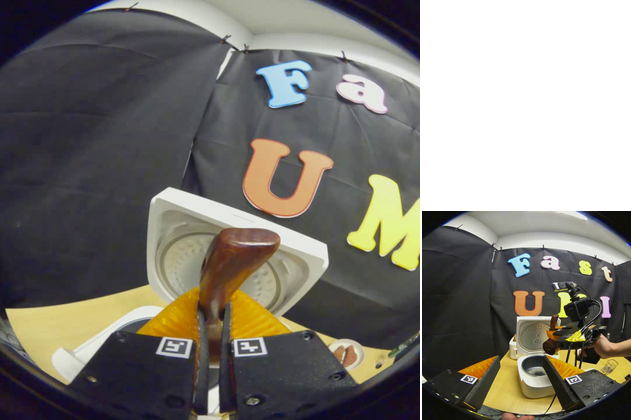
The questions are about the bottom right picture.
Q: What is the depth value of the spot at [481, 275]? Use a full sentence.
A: The distance from the camera to the spot at [481, 275] comes out to 749 millimetres.
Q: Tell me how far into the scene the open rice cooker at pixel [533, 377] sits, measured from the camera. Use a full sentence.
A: In camera coordinates, the open rice cooker at pixel [533, 377] has a depth of 272 millimetres.
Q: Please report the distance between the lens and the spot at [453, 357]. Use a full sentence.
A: The photo places the spot at [453, 357] at a depth of 511 millimetres.
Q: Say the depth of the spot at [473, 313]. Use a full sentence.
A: The estimated depth of the spot at [473, 313] from the camera is 727 millimetres.
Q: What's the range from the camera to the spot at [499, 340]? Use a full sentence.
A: The spot at [499, 340] is at a depth of 958 millimetres.
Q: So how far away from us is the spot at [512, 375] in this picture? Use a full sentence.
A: The distance from the camera to the spot at [512, 375] is 449 millimetres.
